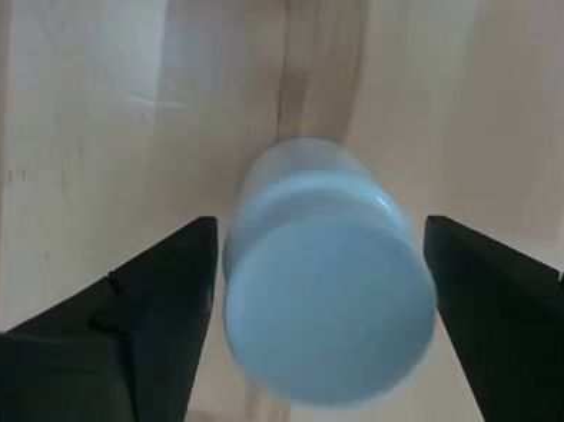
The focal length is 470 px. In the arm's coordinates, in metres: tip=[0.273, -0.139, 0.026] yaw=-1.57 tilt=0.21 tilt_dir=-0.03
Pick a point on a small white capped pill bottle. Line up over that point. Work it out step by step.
Small white capped pill bottle: at (327, 272)
Where the gripper would land: (332, 241)
Offset right in the image ~ -0.005 m
Offset up in the image ~ 0.005 m (measured parallel to the ground, though from here the point appears below the landing spot)
Image right, in the arm's axes = (cos(yaw), sin(yaw)) = (cos(-1.57), sin(-1.57)) = (0.001, -1.000)
Image up, in the arm's axes = (-sin(yaw), cos(yaw)) = (1.000, 0.001)
Move = offset right * image right + offset up * image up = -0.005 * (0.001, -1.000) + 0.005 * (1.000, 0.001) = (0.005, 0.005) m
Target = tip + move = (0.273, -0.139) + (0.005, 0.005) = (0.278, -0.134) m
Length of the move = sqrt(0.005**2 + 0.005**2) = 0.007 m
Already lined up (within 0.02 m)? 0.007 < 0.02, so yes
